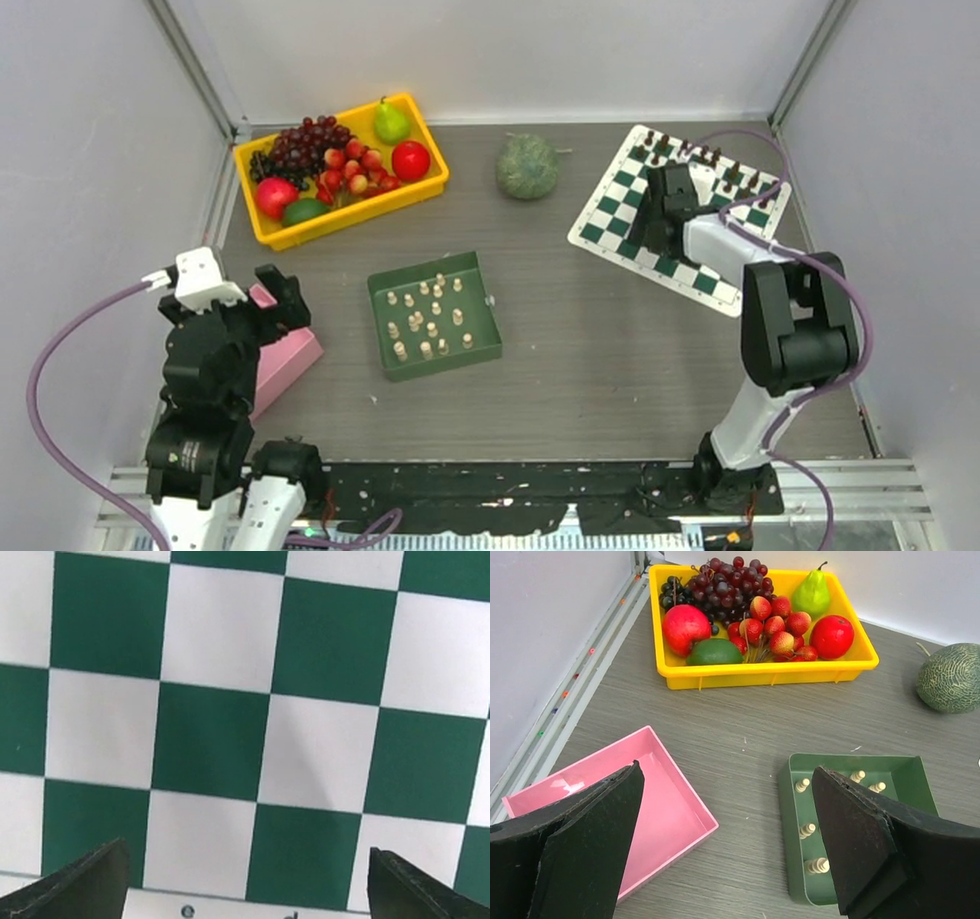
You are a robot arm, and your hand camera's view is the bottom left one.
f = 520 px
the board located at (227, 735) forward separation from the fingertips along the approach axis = 1.9 inches
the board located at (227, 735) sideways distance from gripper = Left 0.3 inches
